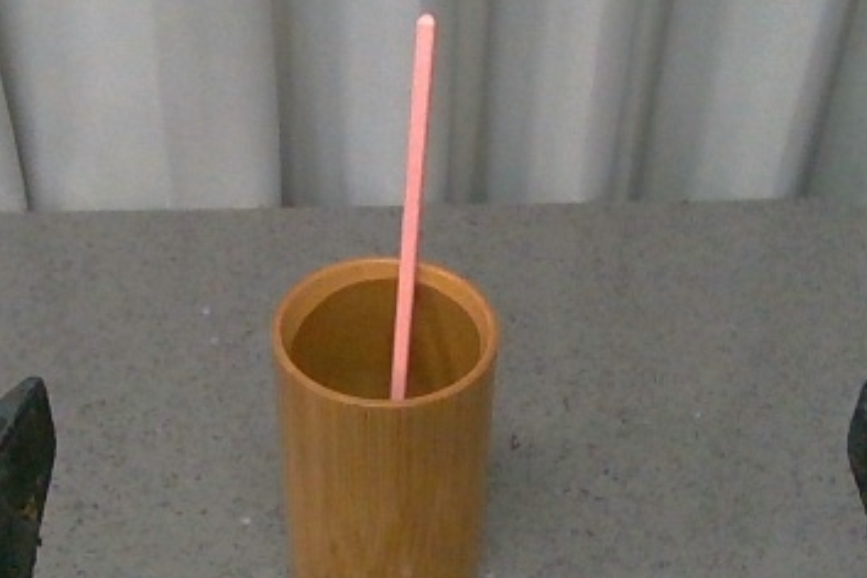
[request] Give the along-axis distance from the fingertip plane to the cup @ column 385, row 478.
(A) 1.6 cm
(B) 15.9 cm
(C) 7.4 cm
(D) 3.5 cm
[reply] B
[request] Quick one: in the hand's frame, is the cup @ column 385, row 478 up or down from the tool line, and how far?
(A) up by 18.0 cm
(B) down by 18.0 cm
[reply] B
